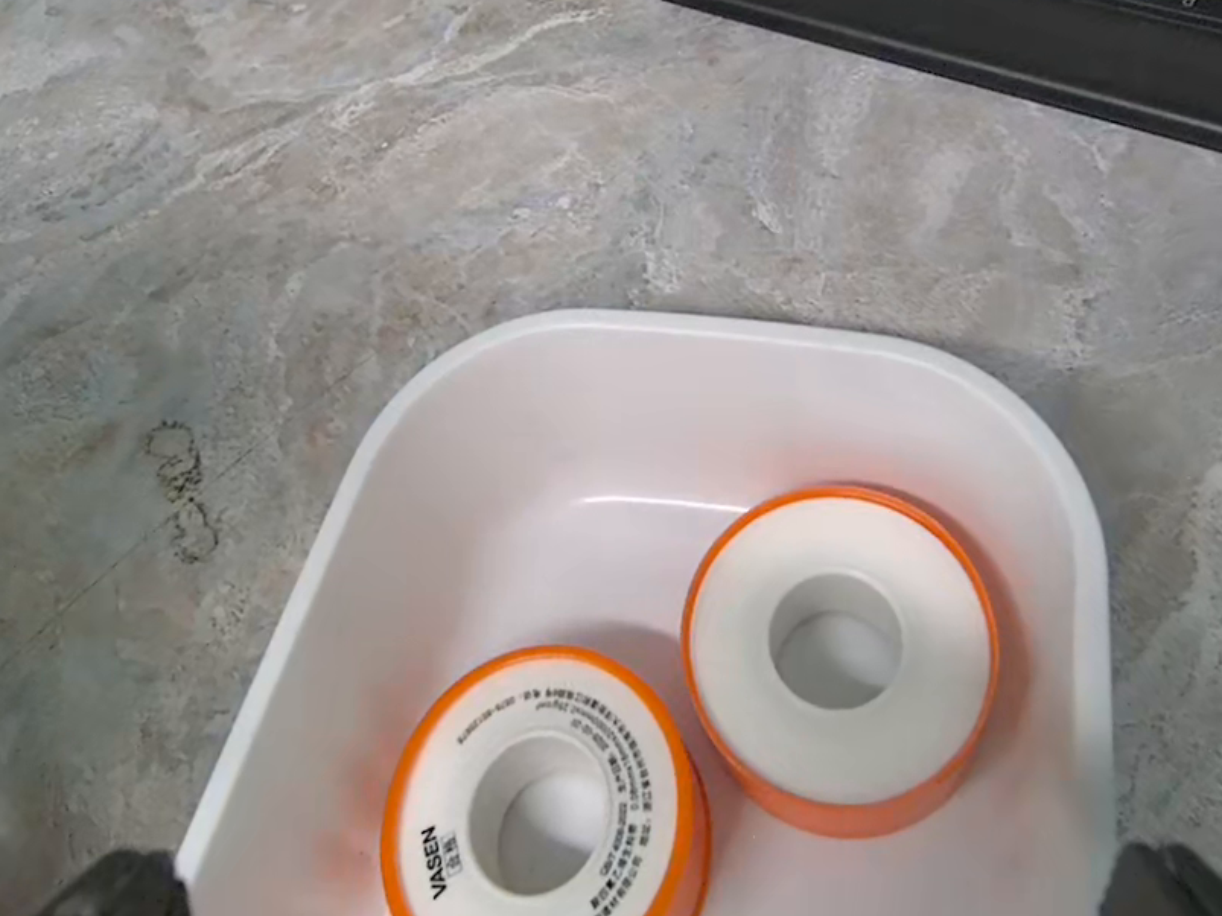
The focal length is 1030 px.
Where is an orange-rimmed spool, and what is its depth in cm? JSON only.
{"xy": [545, 828], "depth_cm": 23.3}
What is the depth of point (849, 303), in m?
0.323
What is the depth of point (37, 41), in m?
0.500
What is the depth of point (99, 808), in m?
0.269
